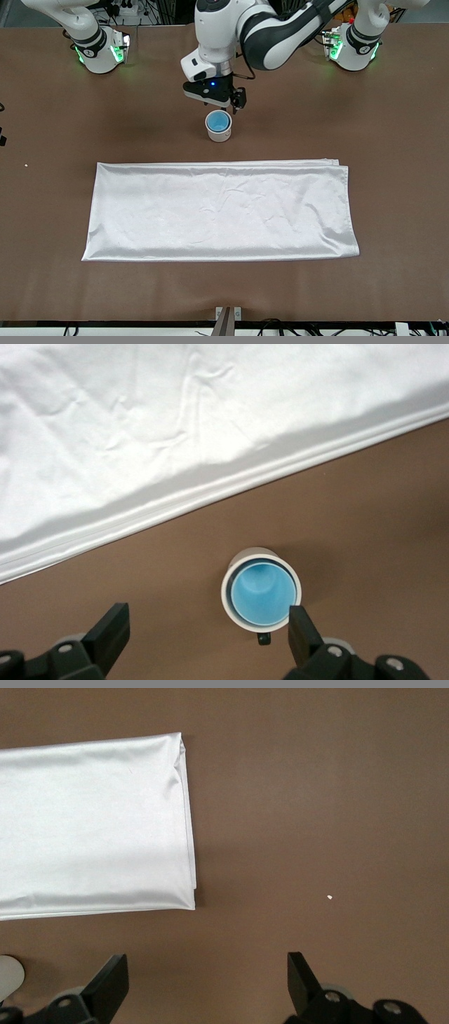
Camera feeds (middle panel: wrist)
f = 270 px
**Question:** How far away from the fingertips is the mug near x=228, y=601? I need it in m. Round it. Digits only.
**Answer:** 0.17

